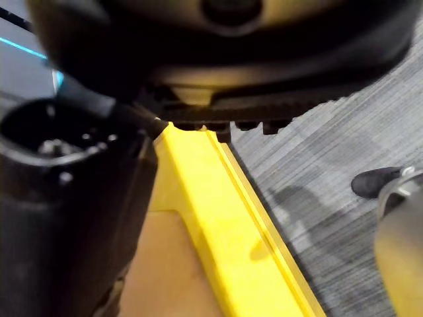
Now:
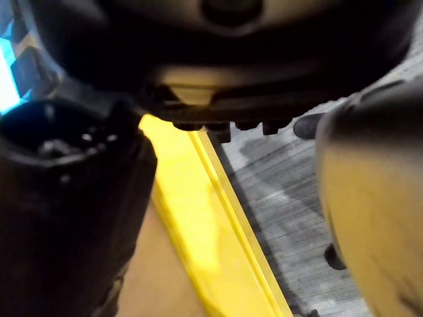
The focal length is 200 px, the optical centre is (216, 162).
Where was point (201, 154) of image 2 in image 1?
[257, 226]
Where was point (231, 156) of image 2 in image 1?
[287, 227]
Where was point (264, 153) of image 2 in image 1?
[326, 223]
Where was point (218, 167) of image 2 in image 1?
[276, 240]
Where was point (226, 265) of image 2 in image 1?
out of view
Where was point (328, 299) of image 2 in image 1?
out of view
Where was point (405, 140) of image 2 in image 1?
out of view
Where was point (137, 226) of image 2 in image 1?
on the gripper
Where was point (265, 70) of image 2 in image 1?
on the gripper
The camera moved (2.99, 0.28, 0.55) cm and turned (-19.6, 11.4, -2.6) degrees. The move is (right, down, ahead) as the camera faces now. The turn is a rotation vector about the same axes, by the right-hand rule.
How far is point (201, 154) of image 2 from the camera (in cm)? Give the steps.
Match in image 1: (257, 226)
Lens distortion: small
Corrected for the turn = (257, 226) rotated by (19.6, -11.4, 2.6) degrees = (214, 156)
Parallax in x = 214 − 201 = 13 px
Pixels from centre = 214 − 216 = -2 px
Depth = (focal length × move right − pixels from centre × move ahead) ÷ parallax = (200 × 2.99 − (-2) × 0.55) ÷ 13 = (598 − (-1.1)) ÷ 13 = 599.1 ÷ 13 = 46.1 cm
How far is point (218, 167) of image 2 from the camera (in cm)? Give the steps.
Match in image 1: (276, 240)
Lens distortion: small
Corrected for the turn = (276, 240) rotated by (19.6, -11.4, 2.6) degrees = (230, 168)
Parallax in x = 230 − 218 = 12 px
Pixels from centre = 230 − 216 = 14 px
Depth = (focal length × move right − pixels from centre × move ahead) ÷ parallax = (200 × 2.99 − 14 × 0.55) ÷ 12 = (598 − 7.7) ÷ 12 = 590.3 ÷ 12 = 49.2 cm
